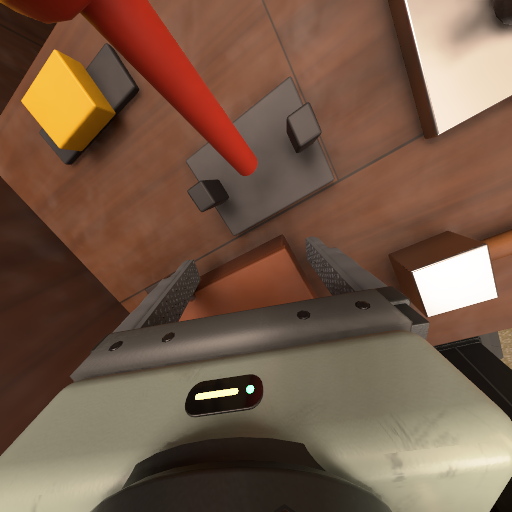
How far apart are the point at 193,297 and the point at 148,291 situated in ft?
0.130

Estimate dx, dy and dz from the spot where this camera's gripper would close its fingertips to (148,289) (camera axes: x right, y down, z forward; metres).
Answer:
(-0.085, 0.024, -0.030)

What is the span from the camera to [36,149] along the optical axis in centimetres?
20.9

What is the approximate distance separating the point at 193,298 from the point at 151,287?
0.040 m

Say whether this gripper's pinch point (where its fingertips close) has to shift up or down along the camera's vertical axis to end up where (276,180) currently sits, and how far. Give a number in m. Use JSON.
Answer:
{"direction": "up", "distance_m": 0.072}

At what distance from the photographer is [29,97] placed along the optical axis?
16.0cm

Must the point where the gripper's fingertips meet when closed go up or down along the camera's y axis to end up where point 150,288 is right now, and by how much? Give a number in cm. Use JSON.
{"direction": "down", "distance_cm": 2.3}

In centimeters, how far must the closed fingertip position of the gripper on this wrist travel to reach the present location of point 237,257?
3.9

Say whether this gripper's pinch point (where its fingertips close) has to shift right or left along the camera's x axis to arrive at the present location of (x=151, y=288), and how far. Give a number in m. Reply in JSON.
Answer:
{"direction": "left", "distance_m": 0.081}

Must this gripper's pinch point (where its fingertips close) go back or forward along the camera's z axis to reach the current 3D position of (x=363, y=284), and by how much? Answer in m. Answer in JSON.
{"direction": "back", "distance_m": 0.093}

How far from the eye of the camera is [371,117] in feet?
0.509

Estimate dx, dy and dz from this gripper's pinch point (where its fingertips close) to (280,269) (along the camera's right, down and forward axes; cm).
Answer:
(2.6, 0.8, -2.9)

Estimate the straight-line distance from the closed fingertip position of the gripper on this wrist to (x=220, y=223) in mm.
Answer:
60

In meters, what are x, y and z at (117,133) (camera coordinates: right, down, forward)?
(-0.141, -0.125, 0.190)

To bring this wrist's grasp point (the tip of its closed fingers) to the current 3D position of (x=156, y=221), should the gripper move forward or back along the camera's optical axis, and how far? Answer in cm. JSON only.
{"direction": "forward", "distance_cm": 3.7}

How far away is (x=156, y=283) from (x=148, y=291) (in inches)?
0.48

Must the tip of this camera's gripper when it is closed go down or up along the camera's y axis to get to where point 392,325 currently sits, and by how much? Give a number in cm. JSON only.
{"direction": "down", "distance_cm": 1.7}

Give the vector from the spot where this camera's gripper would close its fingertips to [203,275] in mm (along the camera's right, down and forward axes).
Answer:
(-61, 21, 50)

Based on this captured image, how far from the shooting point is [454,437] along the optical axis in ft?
0.106

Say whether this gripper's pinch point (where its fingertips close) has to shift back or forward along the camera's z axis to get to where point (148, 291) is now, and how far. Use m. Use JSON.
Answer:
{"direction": "back", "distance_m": 0.030}
